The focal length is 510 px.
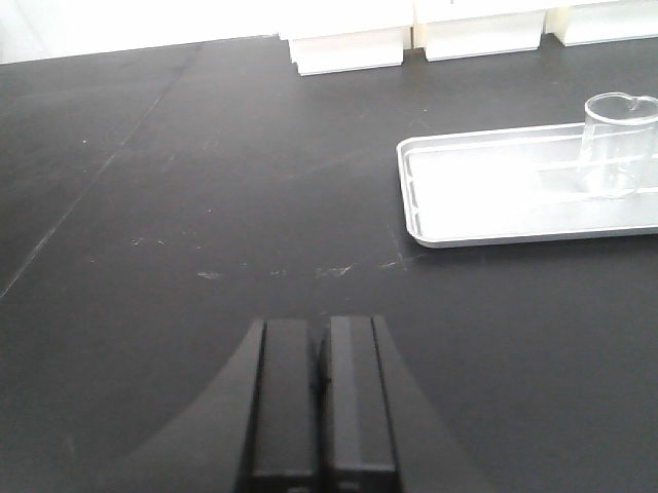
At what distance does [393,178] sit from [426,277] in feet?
0.391

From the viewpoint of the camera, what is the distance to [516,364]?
25.7 centimetres

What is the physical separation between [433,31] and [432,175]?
248 mm

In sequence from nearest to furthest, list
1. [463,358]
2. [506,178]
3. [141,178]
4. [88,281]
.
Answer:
[463,358], [88,281], [506,178], [141,178]

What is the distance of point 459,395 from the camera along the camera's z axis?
0.816 feet

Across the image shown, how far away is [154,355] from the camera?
29.5 centimetres

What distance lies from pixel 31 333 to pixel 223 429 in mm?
303

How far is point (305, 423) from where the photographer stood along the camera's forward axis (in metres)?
0.082

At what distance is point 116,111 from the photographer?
620 mm

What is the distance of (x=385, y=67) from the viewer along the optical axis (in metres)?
0.605

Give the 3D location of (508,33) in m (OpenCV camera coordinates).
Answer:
(0.210, -0.214, 0.564)

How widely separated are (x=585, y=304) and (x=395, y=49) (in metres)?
0.402

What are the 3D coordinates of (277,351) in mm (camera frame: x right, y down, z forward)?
(-8, 25, 101)

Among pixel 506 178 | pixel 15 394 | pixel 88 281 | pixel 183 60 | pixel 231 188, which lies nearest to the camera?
pixel 15 394

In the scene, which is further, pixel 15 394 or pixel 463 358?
pixel 15 394

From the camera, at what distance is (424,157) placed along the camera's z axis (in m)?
0.422

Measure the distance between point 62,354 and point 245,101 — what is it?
36.6 cm

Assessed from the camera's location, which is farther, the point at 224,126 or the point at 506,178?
the point at 224,126

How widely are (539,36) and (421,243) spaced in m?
0.368

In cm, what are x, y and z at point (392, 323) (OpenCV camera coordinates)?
(4.2, 5.6, 28.9)

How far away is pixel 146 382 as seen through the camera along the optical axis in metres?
0.281

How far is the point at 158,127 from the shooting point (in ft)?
1.843

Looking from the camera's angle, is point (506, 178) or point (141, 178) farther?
point (141, 178)
